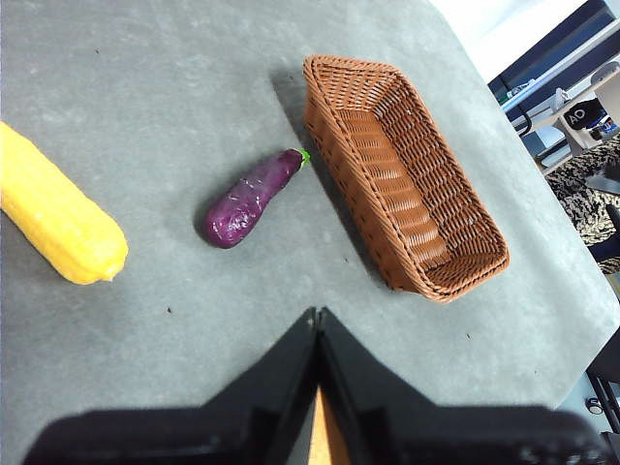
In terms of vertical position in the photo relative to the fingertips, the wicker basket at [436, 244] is further up.
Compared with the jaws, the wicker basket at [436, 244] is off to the right.
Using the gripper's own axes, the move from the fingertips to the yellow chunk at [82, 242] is 13.8cm left, 2.5cm down and 12.8cm forward.
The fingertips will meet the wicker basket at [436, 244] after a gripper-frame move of 14.4cm right, 12.8cm down and 38.0cm forward.
